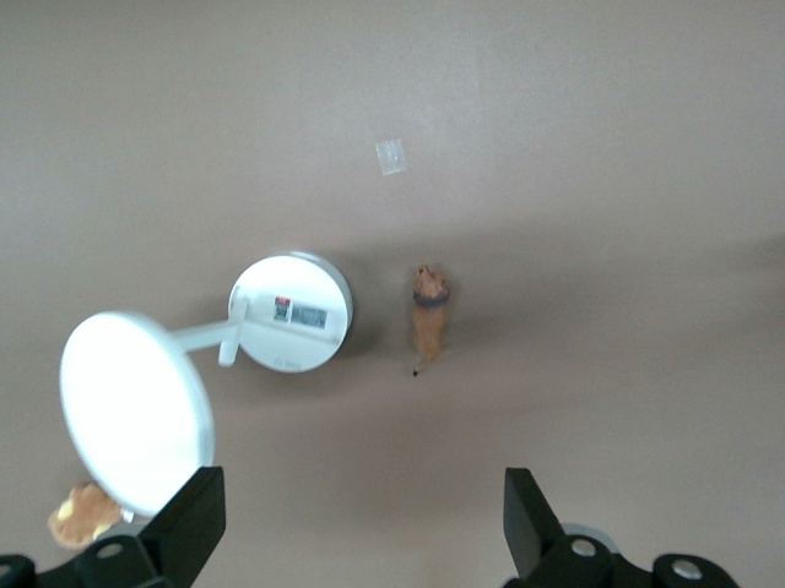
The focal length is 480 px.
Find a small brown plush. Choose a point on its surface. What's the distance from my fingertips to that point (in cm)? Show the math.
Where the fingertips would meet: pixel (366, 478), depth ≈ 16.4 cm
Small brown plush: pixel (432, 294), depth ≈ 41.0 cm
Ahead = object depth - fingertip depth = 41.0 - 16.4 = 24.6 cm
Right of the fingertips ≈ 4.1 cm
Down from the fingertips ≈ -6.6 cm
Distance = sqrt(ahead^2 + right^2 + down^2) = sqrt(24.6^2 + 4.1^2 + (-6.6)^2) = 25.8 cm
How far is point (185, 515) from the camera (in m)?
0.12
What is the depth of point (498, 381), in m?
0.50
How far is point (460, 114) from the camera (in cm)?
43.6
